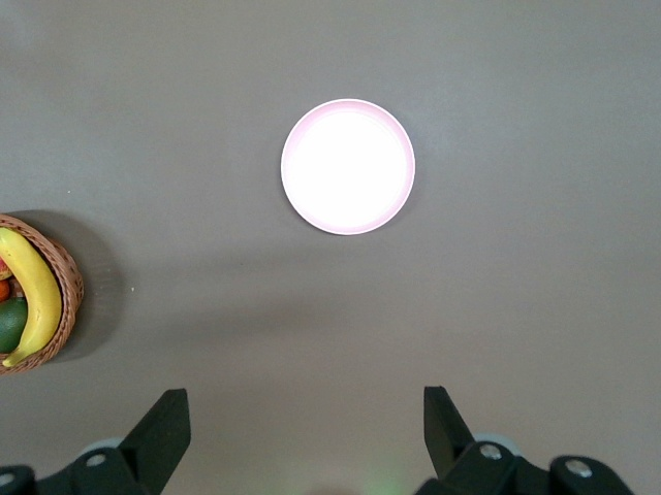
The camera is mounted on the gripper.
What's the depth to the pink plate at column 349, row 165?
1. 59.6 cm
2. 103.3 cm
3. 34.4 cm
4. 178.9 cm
1
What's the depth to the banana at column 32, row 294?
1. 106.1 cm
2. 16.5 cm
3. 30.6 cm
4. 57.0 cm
4
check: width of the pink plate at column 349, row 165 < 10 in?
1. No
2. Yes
2
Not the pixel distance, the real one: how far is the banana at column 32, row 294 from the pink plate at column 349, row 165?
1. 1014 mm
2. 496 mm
2
